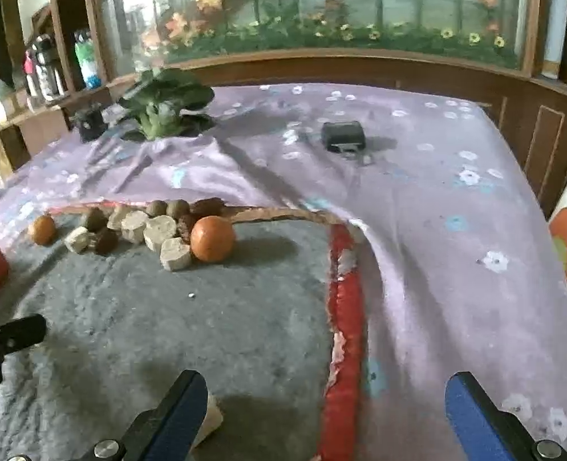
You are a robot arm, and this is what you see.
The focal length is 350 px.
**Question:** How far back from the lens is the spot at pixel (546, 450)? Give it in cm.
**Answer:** 5.3cm

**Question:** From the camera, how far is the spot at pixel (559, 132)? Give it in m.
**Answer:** 1.007m

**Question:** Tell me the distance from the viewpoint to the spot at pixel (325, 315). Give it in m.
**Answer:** 0.215m

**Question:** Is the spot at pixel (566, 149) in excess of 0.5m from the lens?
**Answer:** yes

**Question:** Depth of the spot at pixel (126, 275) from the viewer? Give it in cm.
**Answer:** 27.2cm

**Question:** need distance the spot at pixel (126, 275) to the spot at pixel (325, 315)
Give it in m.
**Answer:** 0.168m

